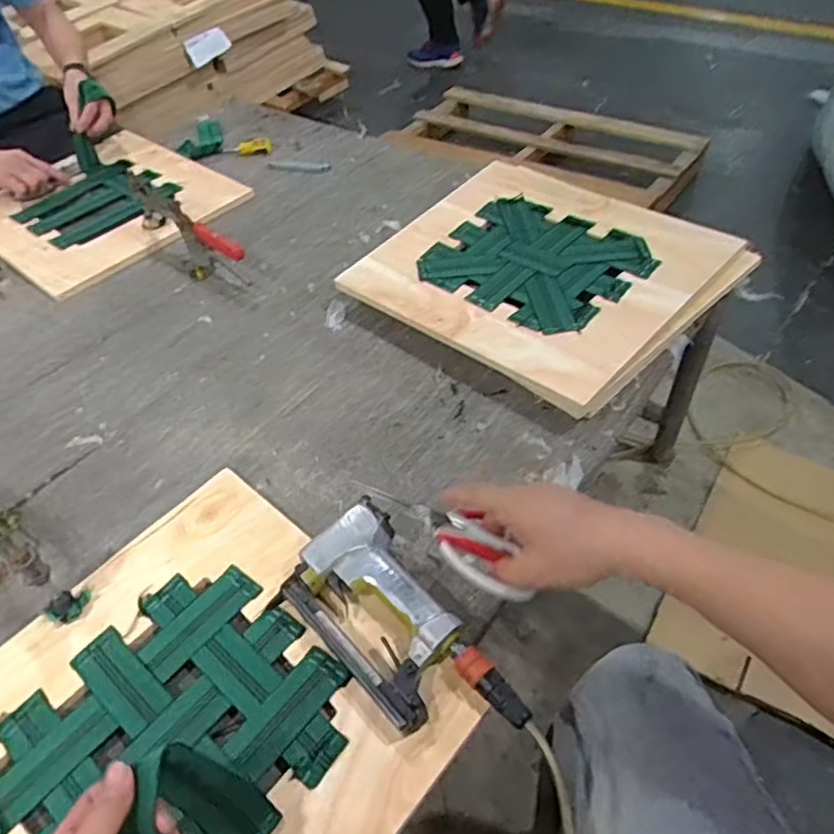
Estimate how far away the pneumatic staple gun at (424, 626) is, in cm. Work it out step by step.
Edges: (344, 513), (524, 729)
Actual span across the view ≈ 25.8 cm
Apparent span = sqrt((524 - 344)^2 + (729 - 513)^2) = 281 px
Focal length ≈ 640 px
Depth = focal length * actual span / apparent span = 640 * 25.8 / 281 = 58.8 cm
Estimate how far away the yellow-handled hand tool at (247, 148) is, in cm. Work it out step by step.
Edges: (221, 151), (273, 147)
Actual span across the view ≈ 10.6 cm
Apparent span = sqrt((273 - 221)^2 + (151 - 147)^2) = 52 px
Depth = focal length * actual span / apparent span = 640 * 10.6 / 52 = 130.5 cm
